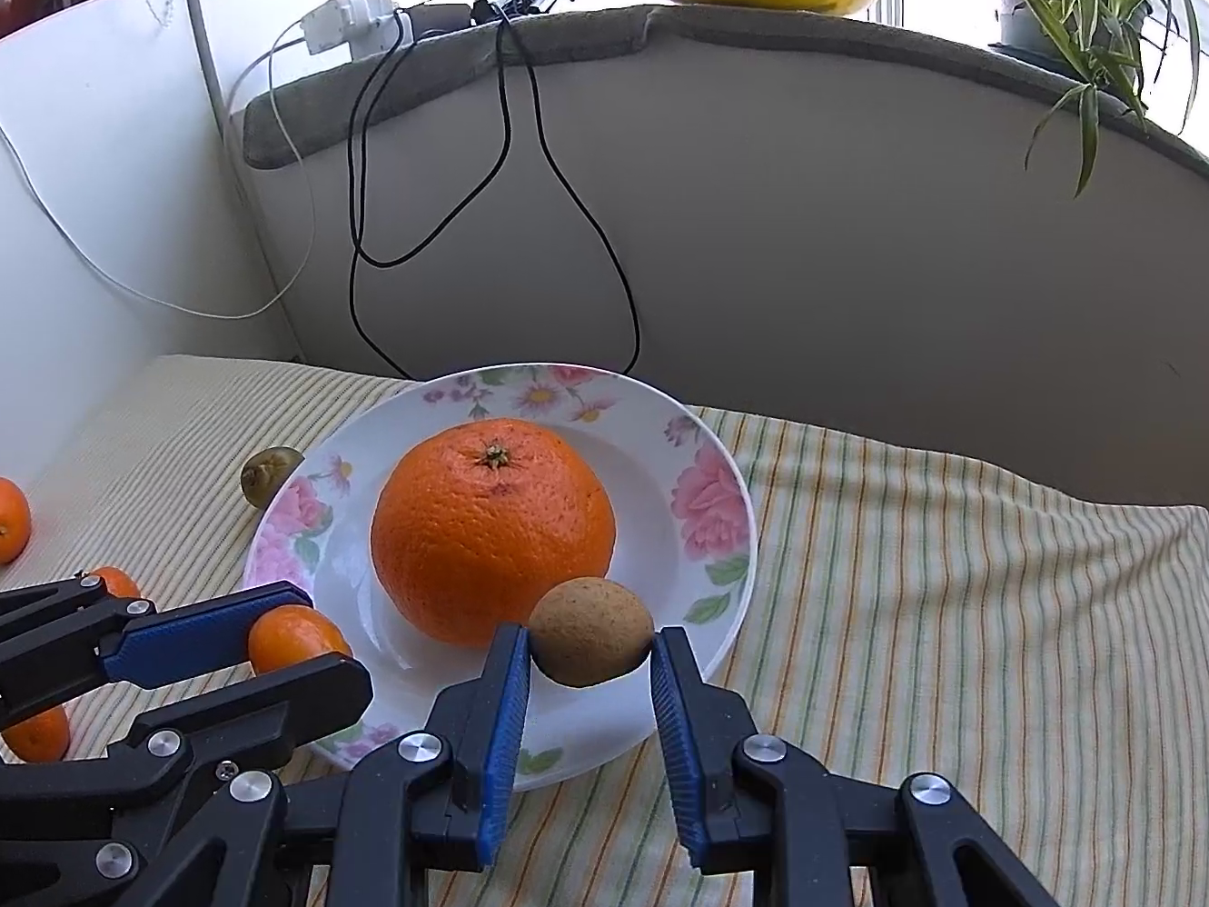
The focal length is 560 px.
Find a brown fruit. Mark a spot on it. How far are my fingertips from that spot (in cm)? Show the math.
Where the fingertips would meet: at (588, 655), depth ≈ 12.9 cm
Brown fruit: at (592, 632), depth ≈ 11.5 cm
Ahead = object depth - fingertip depth = 11.5 - 12.9 = -1.4 cm
Right of the fingertips ≈ 0.1 cm
Down from the fingertips ≈ -0.9 cm
Total distance = √(ahead² + right² + down²) = √((-1.4)² + 0.1² + (-0.9)²) = 1.7 cm
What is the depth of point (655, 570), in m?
0.181
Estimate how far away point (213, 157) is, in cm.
41.0
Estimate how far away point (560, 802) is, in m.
0.146
